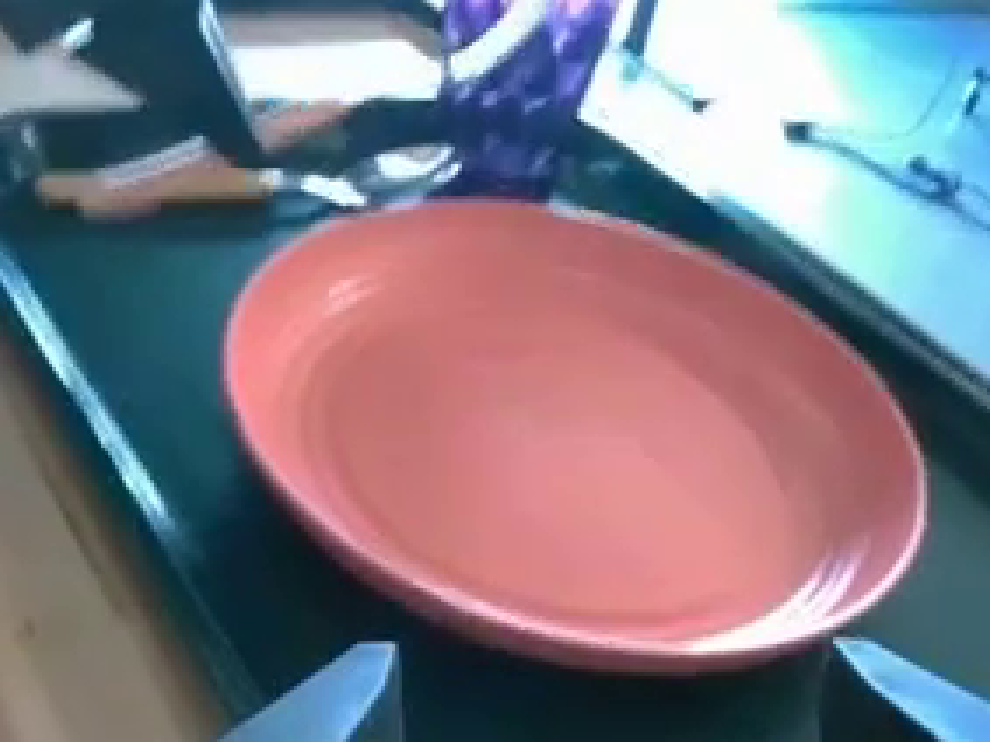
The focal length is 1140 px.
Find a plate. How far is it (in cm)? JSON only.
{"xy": [571, 435], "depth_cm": 43.0}
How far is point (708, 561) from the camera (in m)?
0.391
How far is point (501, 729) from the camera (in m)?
0.327
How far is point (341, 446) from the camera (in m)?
0.394
